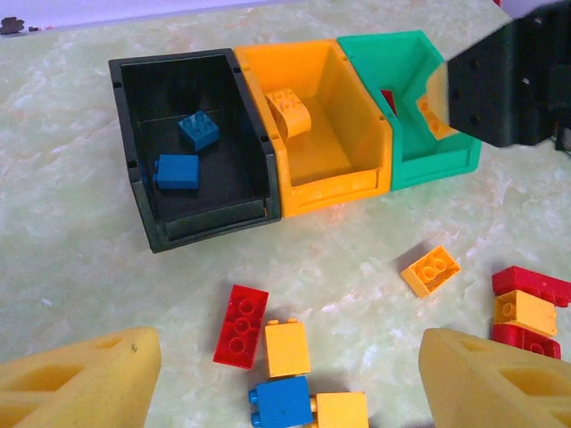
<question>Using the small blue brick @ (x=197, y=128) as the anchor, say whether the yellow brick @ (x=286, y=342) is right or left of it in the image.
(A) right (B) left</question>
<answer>(A)</answer>
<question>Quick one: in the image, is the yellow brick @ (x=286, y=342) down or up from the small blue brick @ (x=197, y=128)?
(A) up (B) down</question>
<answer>(B)</answer>
